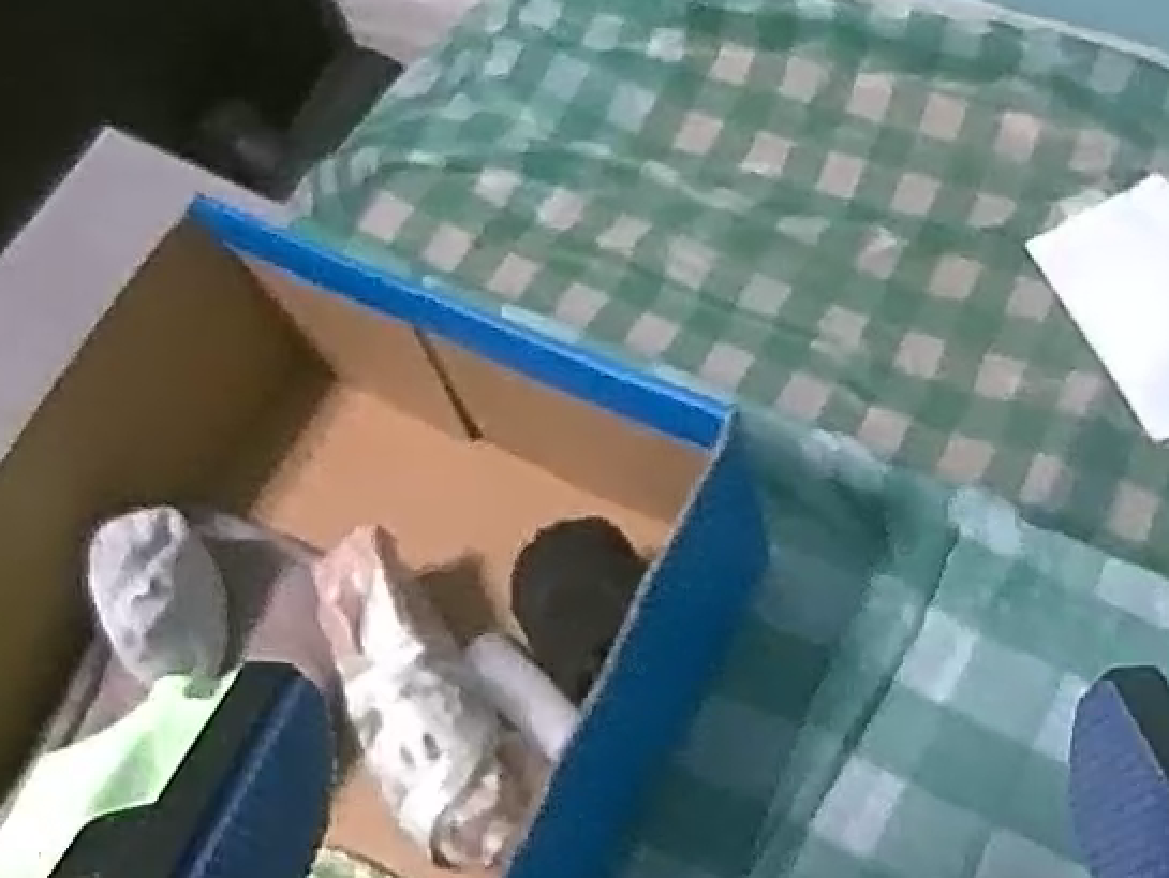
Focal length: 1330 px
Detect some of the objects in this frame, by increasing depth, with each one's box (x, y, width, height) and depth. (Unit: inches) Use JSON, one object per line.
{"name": "rolled grey sock", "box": [86, 507, 146, 174], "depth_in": 16.4}
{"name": "black rolled sock", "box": [513, 517, 133, 185], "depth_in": 16.7}

